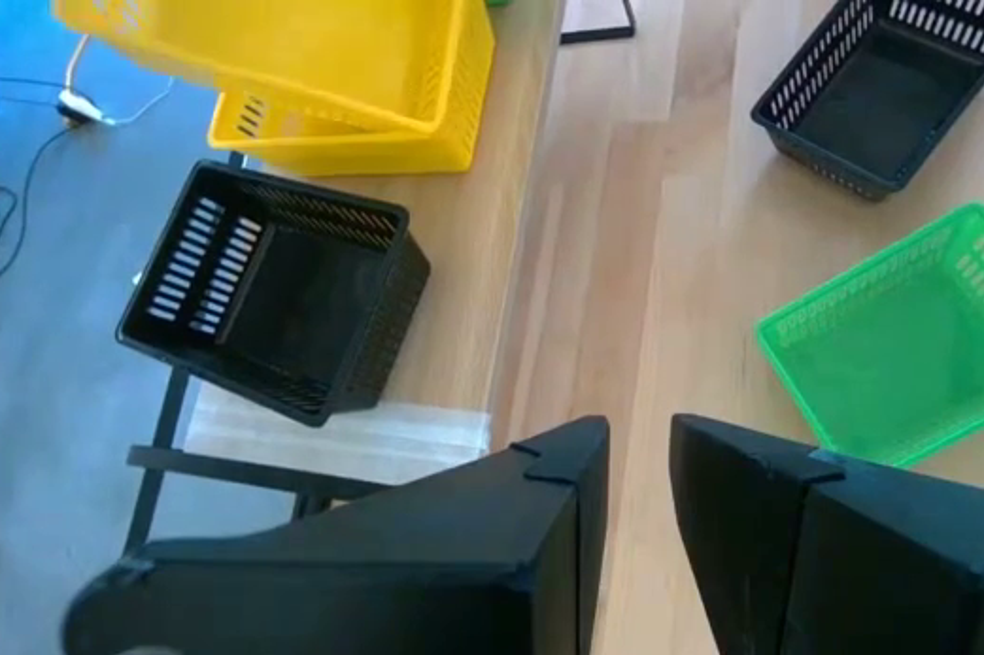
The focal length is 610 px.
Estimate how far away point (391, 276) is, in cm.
30.4
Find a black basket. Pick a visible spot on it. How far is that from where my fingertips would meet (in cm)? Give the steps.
Where the fingertips would meet: pixel (637, 451), depth ≈ 11.0 cm
Black basket: pixel (280, 289), depth ≈ 37.7 cm
Ahead = object depth − fingertip depth = 37.7 − 11.0 = 26.7 cm
Right of the fingertips ≈ -19.6 cm
Down from the fingertips ≈ -5.3 cm
Straight-line distance = √(ahead² + right² + down²) = √(26.7² + (-19.6)² + (-5.3)²) = 33.5 cm
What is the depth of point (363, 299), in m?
0.359
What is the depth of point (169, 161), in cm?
194.2
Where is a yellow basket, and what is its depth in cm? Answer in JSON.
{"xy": [410, 50], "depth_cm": 38.2}
